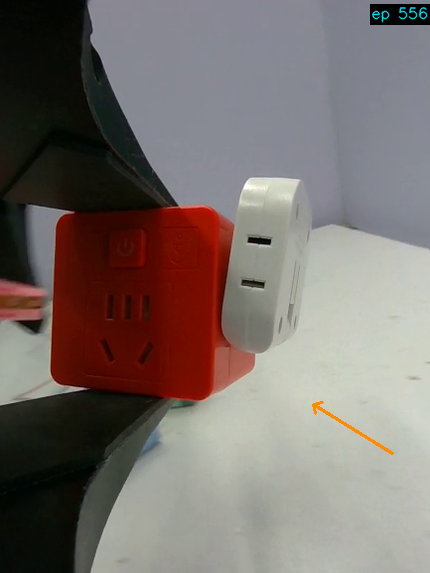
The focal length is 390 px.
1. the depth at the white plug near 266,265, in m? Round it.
0.11 meters.
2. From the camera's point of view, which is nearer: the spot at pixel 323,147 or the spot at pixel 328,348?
The spot at pixel 328,348.
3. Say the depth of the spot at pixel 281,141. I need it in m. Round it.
0.83 meters.
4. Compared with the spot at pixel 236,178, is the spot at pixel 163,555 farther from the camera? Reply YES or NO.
NO.
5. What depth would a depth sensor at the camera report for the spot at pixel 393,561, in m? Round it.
0.17 meters.
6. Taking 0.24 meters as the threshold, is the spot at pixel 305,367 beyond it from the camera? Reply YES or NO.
YES.
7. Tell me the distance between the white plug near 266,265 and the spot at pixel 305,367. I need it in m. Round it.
0.25 meters.
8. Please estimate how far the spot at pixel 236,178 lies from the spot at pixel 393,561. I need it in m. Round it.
0.75 meters.
